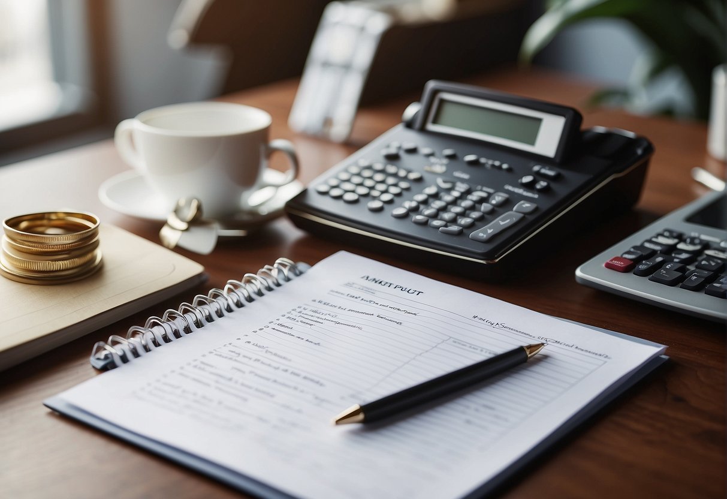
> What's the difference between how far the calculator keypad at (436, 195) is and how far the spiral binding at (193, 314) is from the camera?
approximately 0.103 m
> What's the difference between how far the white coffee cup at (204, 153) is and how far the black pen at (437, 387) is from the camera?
approximately 0.169 m
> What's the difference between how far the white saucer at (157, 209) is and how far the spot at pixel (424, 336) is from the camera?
approximately 0.158 m
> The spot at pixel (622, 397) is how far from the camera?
approximately 0.633 m
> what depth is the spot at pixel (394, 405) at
approximately 0.604 m
